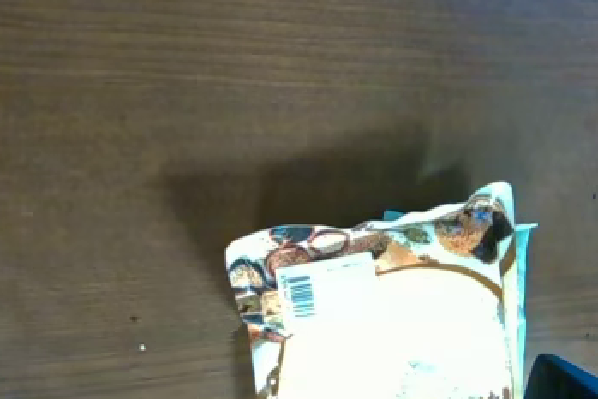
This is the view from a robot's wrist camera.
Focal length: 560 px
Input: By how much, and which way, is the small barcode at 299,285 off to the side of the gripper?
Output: 0.024 m right, approximately.
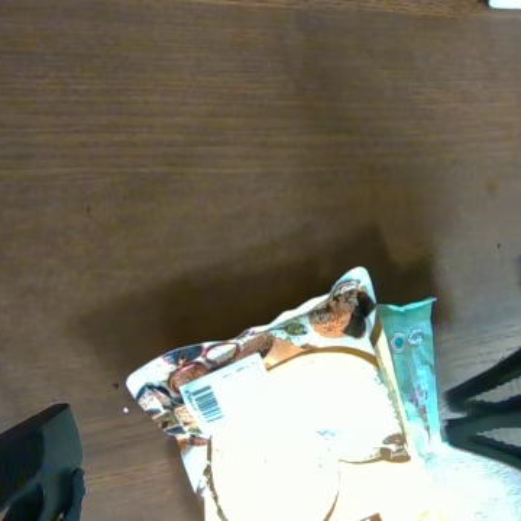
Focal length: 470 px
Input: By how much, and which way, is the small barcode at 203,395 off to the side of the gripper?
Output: 0.061 m left, approximately.
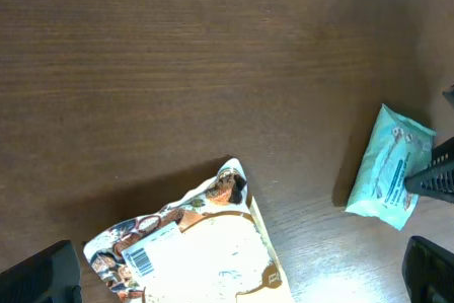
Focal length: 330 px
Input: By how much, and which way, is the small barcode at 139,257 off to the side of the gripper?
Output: 0.084 m left, approximately.
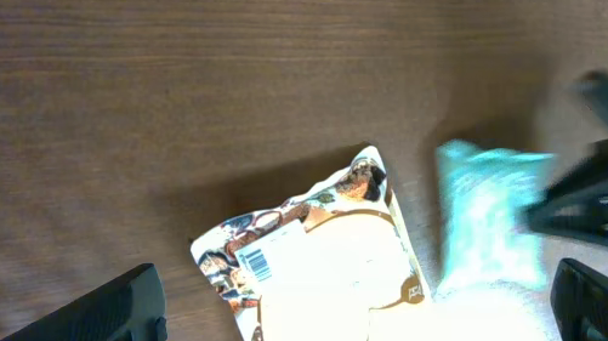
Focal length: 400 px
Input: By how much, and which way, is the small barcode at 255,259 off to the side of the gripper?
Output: 0.071 m left, approximately.
